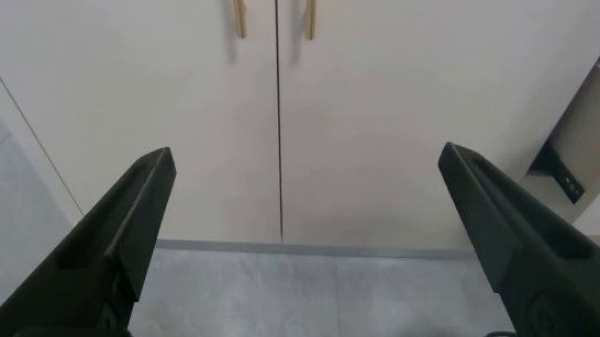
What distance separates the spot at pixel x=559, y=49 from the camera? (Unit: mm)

Approx. 440 mm.

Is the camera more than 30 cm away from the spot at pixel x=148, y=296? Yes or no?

Yes.

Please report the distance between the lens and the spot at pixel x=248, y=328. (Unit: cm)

Approx. 66.7 cm.

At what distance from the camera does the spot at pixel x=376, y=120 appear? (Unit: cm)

Approx. 49.8 cm.

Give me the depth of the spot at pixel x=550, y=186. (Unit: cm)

Approx. 54.7 cm.

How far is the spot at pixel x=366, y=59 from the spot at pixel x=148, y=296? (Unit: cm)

Approx. 60.7 cm.

